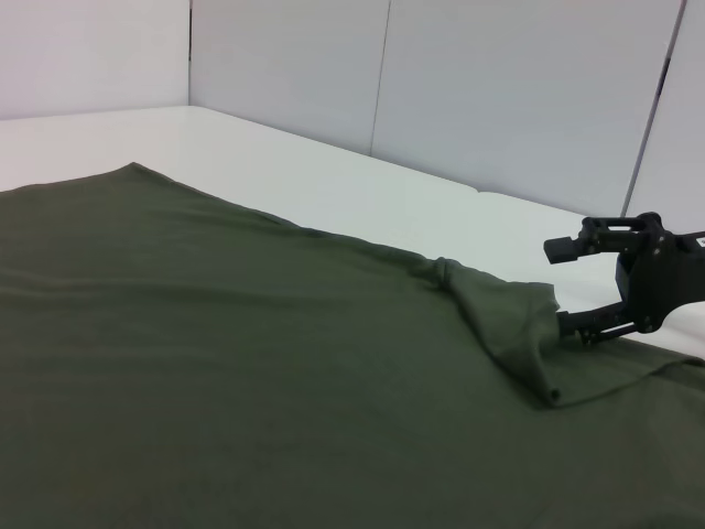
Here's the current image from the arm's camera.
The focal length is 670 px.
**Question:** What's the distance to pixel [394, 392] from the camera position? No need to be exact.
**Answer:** Approximately 43 cm.

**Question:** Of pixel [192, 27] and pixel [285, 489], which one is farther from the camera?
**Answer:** Pixel [192, 27].

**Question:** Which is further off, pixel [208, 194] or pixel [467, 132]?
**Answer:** Pixel [467, 132].

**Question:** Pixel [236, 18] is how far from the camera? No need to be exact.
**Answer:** Approximately 109 cm.

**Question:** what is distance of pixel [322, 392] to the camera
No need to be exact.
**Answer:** Approximately 42 cm.

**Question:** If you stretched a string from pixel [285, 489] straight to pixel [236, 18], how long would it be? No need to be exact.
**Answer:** Approximately 92 cm.

